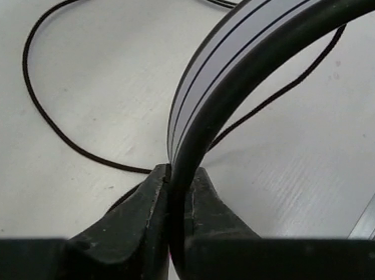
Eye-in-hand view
Input: How far is the curved white headband at <284, 8> from me, looking through this camera? Tell me briefly.
Output: Approximately 0.113 m.
Input: Given 0.22 m, is point <269, 65> nearer the camera than that?
Output: Yes
Input: What distance is there between the curved white headband at <284, 8> and point <14, 227>? Answer in a sentence.
Output: They're about 0.300 m apart.
Input: Can you tell how far point <28, 172> is from the camera? Tell me briefly.
Output: 0.344 m, roughly.
Input: Depth to point <133, 137>, please. Tell me briefly.
Output: 0.365 m, roughly.
Input: What is the distance between the camera and point <114, 64>? Tell me briefly.
Output: 0.378 m or so.
